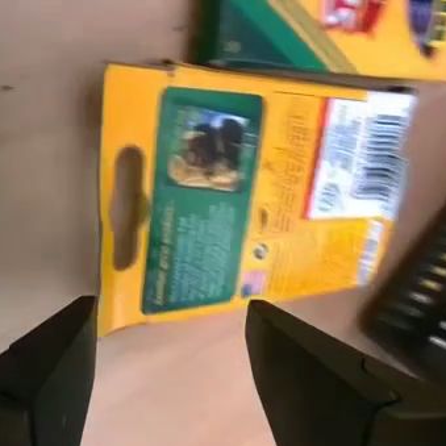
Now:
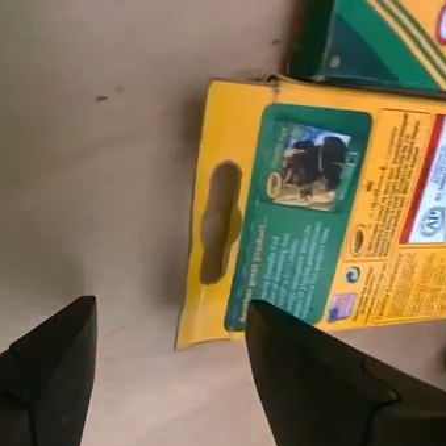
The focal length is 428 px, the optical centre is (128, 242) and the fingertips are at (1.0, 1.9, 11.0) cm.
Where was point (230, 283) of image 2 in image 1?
[143, 267]
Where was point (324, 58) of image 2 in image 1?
[218, 43]
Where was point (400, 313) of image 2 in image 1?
[306, 286]
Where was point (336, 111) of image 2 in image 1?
[229, 94]
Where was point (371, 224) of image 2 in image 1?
[273, 202]
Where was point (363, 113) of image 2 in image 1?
[255, 96]
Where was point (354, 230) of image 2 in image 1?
[258, 209]
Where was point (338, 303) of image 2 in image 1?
[249, 280]
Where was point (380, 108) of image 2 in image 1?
[271, 91]
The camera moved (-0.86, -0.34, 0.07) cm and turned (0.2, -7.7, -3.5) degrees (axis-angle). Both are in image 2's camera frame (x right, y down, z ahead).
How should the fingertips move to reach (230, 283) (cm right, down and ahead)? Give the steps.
In image 1: (143, 267)
Lens distortion: small
Without the rotation = (143, 267) rotated by (-0.2, 7.7, 3.5) degrees = (200, 272)
Shift in x = 200 - 230 = -30 px
Pixels from centre = 200 - 128 = 72 px
Depth = (focal length * move right - pixels from centre * move ahead) / shift = (428 * (-0.86) - 72 * 0.07) / (-30) = (-368.08 - 5.04) / (-30) = -373.12 / (-30) = 12.4 cm
Right of the camera = (x - centre x) * depth / focal length = (230 - 128) * 12.4 / 428 = 3.0 cm
Down from the camera = (y - centre y) * depth / focal length = (283 - 242) * 12.4 / 428 = 1.2 cm
Offset = (right, down, depth) - fingertips = (3.0, 1.2, 12.4) - (1.0, 1.9, 11.0) = (2.0, -0.7, 1.4) cm
Between the fingers? no
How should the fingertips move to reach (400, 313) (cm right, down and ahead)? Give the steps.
In image 1: (306, 286)
Lens distortion: small, but the shift is too small to rely on once the turn is undone
Depth ~ 14.5 cm
Right of the camera = (x - centre x) * depth / focal length = (400 - 128) * 14.5 / 428 = 9.2 cm
Down from the camera = (y - centre y) * depth / focal length = (313 - 242) * 14.5 / 428 = 2.4 cm
Offset = (right, down, depth) - fingertips = (9.2, 2.4, 14.5) - (1.0, 1.9, 11.0) = (8.2, 0.5, 3.5) cm
Between the fingers? no
